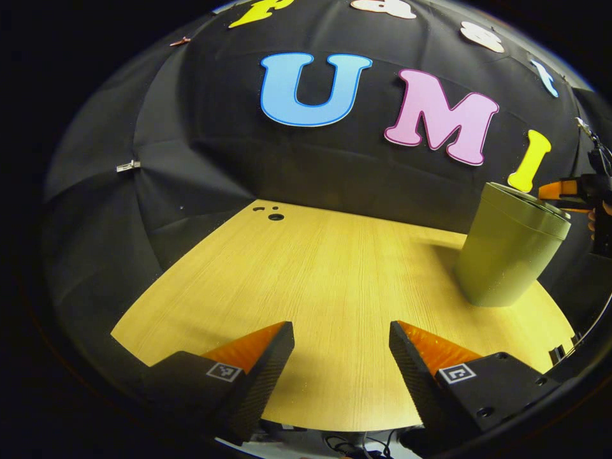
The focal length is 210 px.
Q1. how far away is pixel (367, 166) from the camera in this shot
Give it in mm.
A1. 597 millimetres

Q2. What's the depth of pixel (210, 238) in this frame? Give it in mm.
A2. 547 millimetres

Q3. Checking: how far is pixel (347, 131) from my camera right now? Give it in mm.
A3. 538 millimetres

Q4. Camera distance of pixel (177, 309)? Give it in mm.
A4. 303 millimetres

